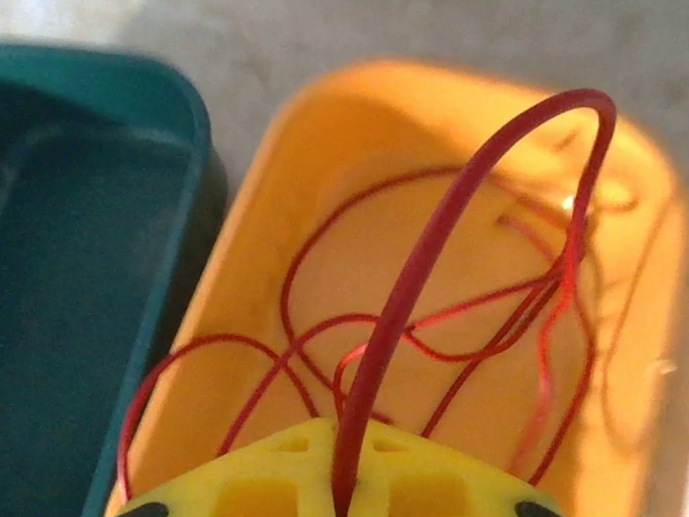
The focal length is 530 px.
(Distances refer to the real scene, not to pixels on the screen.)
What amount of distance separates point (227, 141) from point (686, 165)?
0.777 ft

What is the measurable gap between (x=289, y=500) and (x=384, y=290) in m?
0.190

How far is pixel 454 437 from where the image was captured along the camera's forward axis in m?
0.236

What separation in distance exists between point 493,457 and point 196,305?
142 mm

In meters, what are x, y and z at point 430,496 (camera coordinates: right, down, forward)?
(0.012, 0.032, 0.072)

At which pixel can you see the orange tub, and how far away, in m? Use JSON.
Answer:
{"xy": [633, 390], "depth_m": 0.181}

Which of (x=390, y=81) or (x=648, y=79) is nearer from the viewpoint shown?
(x=390, y=81)

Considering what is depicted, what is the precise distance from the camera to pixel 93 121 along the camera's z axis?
0.286 meters

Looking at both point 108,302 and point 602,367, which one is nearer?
point 602,367

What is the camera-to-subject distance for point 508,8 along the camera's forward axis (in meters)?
0.297

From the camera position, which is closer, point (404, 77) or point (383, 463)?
point (383, 463)

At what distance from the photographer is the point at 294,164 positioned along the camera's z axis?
231 mm

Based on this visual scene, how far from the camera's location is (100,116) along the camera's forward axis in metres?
0.279

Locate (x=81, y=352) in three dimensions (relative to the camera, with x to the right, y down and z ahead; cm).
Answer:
(-13.4, 4.8, 26.6)

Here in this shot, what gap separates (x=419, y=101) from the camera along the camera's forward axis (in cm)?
23.4

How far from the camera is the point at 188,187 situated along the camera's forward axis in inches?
8.41

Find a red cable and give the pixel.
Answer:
(438,228)

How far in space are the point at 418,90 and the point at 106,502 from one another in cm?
20.2

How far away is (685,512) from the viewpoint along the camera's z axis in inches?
6.59
